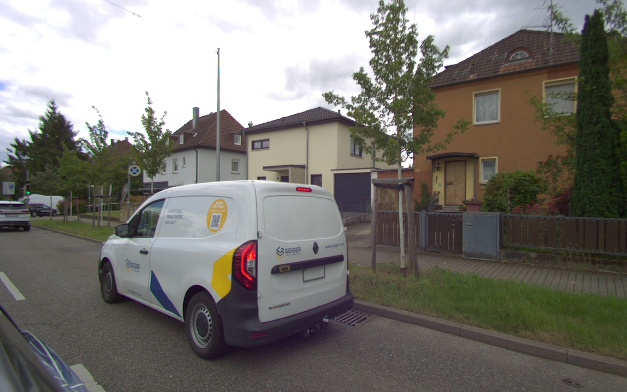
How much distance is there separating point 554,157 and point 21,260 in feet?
53.9

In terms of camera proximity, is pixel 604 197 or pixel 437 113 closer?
pixel 437 113

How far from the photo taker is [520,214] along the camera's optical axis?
348 inches

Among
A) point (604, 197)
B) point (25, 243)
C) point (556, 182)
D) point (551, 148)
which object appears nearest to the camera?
point (604, 197)

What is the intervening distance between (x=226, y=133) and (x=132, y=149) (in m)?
31.9

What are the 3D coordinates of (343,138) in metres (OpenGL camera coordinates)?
(2.34, 3.73, -22.15)

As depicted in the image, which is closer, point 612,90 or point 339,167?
point 612,90

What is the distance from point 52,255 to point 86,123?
9247 mm

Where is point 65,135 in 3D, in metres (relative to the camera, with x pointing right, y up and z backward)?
(-33.58, 7.92, -45.00)

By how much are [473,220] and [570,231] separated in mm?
1805

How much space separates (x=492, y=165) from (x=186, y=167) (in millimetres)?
27342

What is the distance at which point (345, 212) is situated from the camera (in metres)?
2.95

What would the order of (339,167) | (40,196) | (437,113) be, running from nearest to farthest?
(437,113) → (339,167) → (40,196)

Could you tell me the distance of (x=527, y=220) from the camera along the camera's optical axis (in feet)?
28.4

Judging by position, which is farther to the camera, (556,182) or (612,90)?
(556,182)

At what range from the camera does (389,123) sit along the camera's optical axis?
6148mm

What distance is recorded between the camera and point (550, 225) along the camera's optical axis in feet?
22.5

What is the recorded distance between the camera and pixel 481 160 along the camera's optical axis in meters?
15.1

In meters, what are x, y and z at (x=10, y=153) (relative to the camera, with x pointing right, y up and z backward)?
(-49.39, 6.60, -53.91)

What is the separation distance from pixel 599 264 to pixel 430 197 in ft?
31.7

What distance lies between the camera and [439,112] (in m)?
5.47

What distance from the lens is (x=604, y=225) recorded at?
249 inches

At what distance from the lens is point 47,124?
46.8 metres
